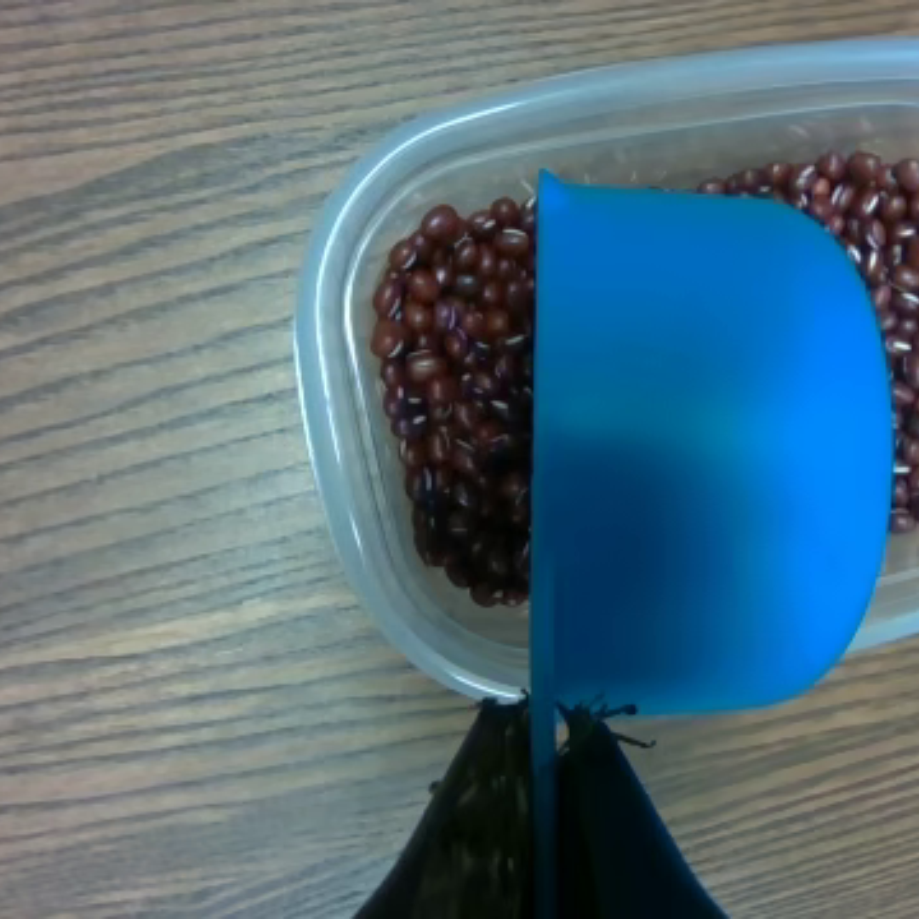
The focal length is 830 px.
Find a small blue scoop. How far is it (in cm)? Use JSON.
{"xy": [713, 412], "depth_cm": 9.4}
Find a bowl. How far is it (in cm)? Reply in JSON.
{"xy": [667, 123], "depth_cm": 15.4}
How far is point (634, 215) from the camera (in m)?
0.106
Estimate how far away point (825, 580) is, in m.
0.098
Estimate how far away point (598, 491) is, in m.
0.092
